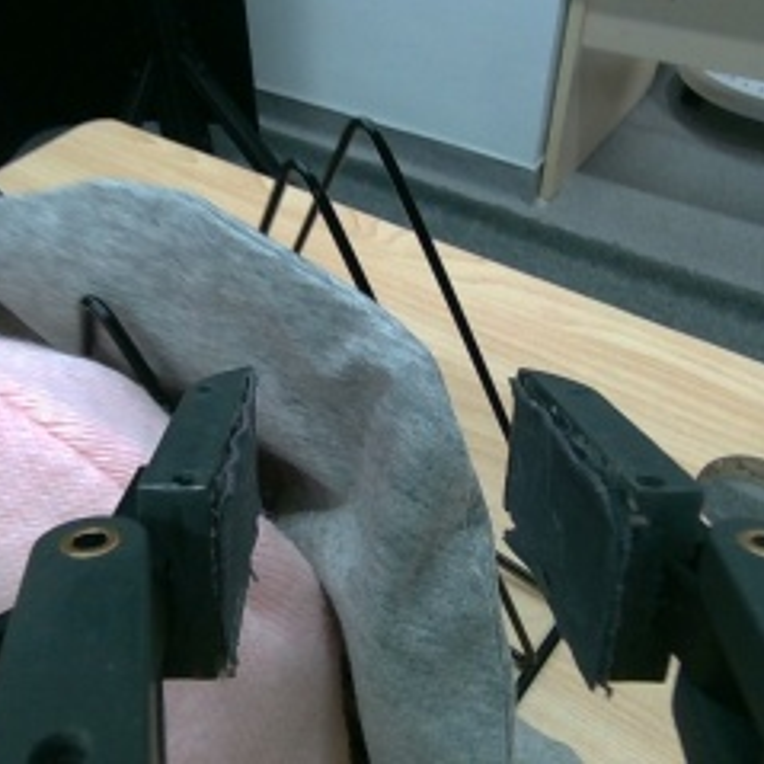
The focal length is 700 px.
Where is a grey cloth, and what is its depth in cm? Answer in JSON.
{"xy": [225, 305], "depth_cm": 13.3}
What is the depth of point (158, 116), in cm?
150.9
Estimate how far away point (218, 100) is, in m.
1.439
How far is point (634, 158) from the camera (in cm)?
151.5
